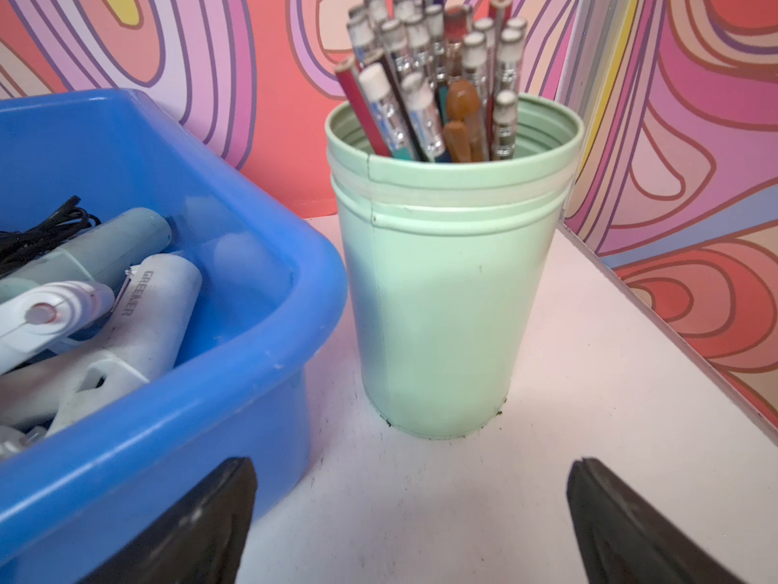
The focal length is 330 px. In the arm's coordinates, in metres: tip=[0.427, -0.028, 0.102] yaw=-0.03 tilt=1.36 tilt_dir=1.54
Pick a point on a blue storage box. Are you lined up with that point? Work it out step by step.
Blue storage box: pixel (65, 501)
Spot straight below the gripper: (415, 571)
Error right in the image ~ -0.067 m
Error up in the image ~ -0.018 m (as if seen from straight overhead; perspective puts the point's pixel above the landing spot)
Image right, in the arm's axes = (cos(yaw), sin(yaw)) = (cos(-0.03), sin(-0.03)) = (1.000, -0.030)
Image up, in the arm's axes = (-sin(yaw), cos(yaw)) = (0.030, 1.000)
Move = error right * image right + error up * image up = -0.067 * (1.000, -0.030) + (-0.018) * (0.030, 1.000) = (-0.068, -0.016) m
Target = tip + move = (0.427, -0.028) + (-0.068, -0.016) = (0.359, -0.044) m
Distance to move = sqrt((-0.068)**2 + (-0.016)**2) = 0.070 m
Lined up (within 0.02 m)? 0.070 >= 0.02, so no
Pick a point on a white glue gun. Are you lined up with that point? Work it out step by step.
White glue gun: pixel (81, 380)
Spot straight below the gripper: (415, 571)
Error right in the image ~ -0.183 m
Error up in the image ~ 0.067 m
Image right, in the arm's axes = (cos(yaw), sin(yaw)) = (cos(-0.03), sin(-0.03)) = (1.000, -0.030)
Image up, in the arm's axes = (-sin(yaw), cos(yaw)) = (0.030, 1.000)
Move = error right * image right + error up * image up = -0.183 * (1.000, -0.030) + 0.067 * (0.030, 1.000) = (-0.181, 0.072) m
Target = tip + move = (0.427, -0.028) + (-0.181, 0.072) = (0.246, 0.044) m
Distance to move = sqrt((-0.181)**2 + 0.072**2) = 0.195 m
Lined up (within 0.02 m)? 0.195 >= 0.02, so no
